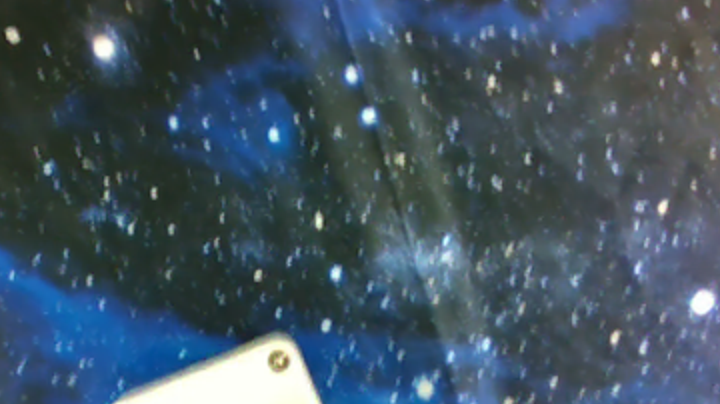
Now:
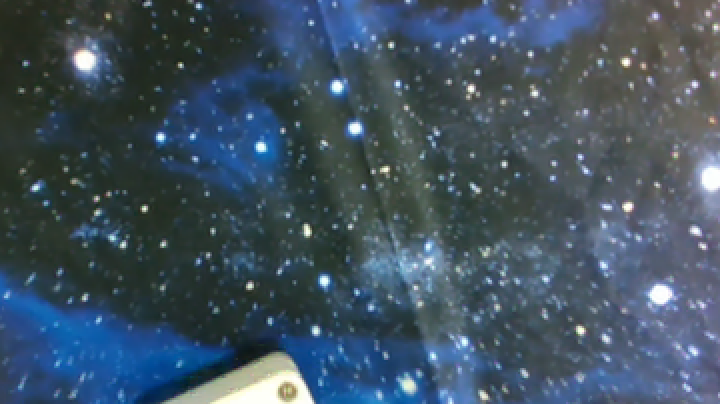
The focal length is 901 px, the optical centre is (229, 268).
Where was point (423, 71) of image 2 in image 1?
[441, 64]
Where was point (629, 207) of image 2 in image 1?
[663, 208]
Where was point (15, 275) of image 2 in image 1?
[21, 255]
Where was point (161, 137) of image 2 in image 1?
[173, 123]
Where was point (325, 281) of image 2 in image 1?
[336, 273]
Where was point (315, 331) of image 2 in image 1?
[324, 326]
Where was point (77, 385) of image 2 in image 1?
[76, 371]
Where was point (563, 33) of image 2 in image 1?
[587, 29]
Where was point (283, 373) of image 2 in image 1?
[276, 342]
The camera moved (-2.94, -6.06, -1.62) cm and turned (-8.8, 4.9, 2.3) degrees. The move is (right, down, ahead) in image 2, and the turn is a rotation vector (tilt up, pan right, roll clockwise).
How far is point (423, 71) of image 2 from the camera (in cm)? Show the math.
Match in image 1: (441, 64)
Lens distortion: small
Corrected for the turn = (441, 64) rotated by (8.8, -4.9, -2.3) degrees = (358, -91)
Parallax in y = -91 - 71 = -162 px
Pixels from centre = -91 - 268 = -359 px
Depth = (focal length · move down - pixels from centre · move ahead) / parallax = (901 · (-6.06) - (-359) · (-1.62)) / (-162) = (-5460.06 - 581.58) / (-162) = -6041.64 / (-162) = 37.3 cm
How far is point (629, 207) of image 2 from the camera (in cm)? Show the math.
Match in image 1: (663, 208)
Lens distortion: small
Corrected for the turn = (663, 208) rotated by (8.8, -4.9, -2.3) degrees = (575, 55)
Parallax in y = 55 - 207 = -152 px
Pixels from centre = 55 - 268 = -213 px
Depth = (focal length · move down - pixels from centre · move ahead) / parallax = (901 · (-6.06) - (-213) · (-1.62)) / (-152) = (-5460.06 - 345.06) / (-152) = -5805.12 / (-152) = 38.2 cm
